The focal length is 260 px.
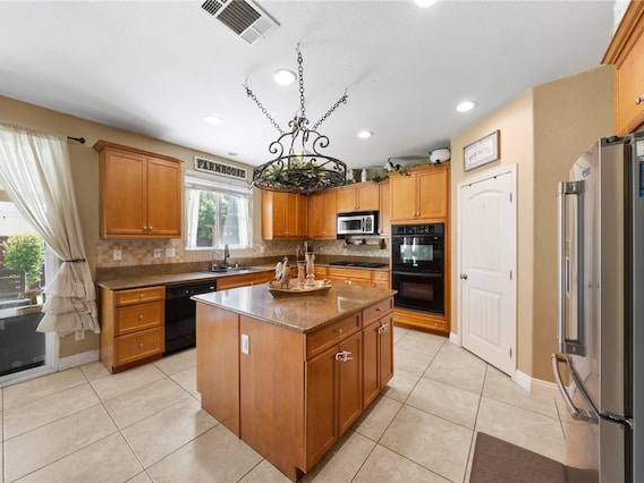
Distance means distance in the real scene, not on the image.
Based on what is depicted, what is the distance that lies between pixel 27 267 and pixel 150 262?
1051 millimetres

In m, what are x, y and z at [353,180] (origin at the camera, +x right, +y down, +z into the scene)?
(0.58, -1.12, 4.73)

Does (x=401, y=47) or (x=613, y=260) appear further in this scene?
(x=401, y=47)

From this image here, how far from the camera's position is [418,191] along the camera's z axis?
3716 mm

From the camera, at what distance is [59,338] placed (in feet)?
8.92

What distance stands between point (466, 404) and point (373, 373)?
85 centimetres

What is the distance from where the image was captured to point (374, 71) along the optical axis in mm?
2049

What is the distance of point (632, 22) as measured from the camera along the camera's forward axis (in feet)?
3.79

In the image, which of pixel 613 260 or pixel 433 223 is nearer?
pixel 613 260

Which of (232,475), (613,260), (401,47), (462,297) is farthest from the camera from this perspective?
(462,297)

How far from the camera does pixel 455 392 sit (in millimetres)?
2274

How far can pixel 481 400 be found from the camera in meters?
2.16

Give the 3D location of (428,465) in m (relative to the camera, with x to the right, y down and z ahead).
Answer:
(0.65, 1.36, 1.55)

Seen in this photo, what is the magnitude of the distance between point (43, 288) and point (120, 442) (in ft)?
6.73

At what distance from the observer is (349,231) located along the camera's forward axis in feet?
15.5

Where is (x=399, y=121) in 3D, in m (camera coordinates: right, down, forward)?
(0.90, -1.38, 2.94)

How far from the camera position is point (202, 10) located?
1.50 meters

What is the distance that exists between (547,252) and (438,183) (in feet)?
5.41

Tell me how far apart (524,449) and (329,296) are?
5.31 ft

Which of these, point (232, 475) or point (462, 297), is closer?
point (232, 475)

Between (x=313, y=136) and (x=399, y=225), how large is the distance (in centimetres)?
180

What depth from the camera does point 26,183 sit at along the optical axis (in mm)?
2489

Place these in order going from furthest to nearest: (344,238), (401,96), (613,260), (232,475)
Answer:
(344,238), (401,96), (232,475), (613,260)
